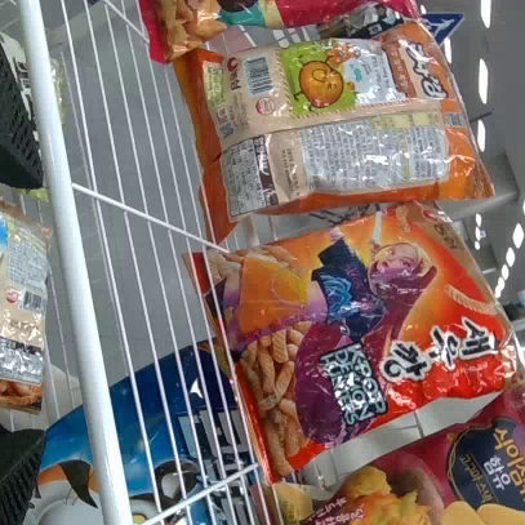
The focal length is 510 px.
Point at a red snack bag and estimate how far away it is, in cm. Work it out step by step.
Pixel: (368, 319)
Opposite edges: (237, 366), (483, 279)
Size in the image = √((483 - 237)² + (366 - 279)²) = 261 px
Real size ≈ 19.5 cm
Distance from the camera = focal length · real size / size in the image = 510 · 19.5 / 261 = 38.1 cm
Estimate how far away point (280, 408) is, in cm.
34.8
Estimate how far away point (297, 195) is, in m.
0.373
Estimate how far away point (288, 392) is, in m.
0.348
